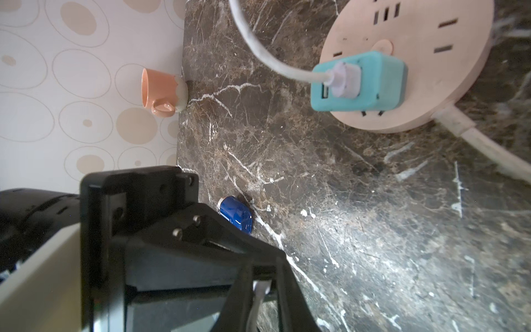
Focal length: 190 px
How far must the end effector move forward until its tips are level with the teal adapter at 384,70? 3.7 cm
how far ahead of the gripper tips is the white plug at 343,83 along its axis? 2.7 cm
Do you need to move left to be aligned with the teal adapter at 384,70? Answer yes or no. No
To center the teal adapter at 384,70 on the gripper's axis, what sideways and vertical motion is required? Right 5.7 cm and up 8.6 cm
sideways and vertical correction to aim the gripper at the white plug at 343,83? Right 3.4 cm and up 8.1 cm
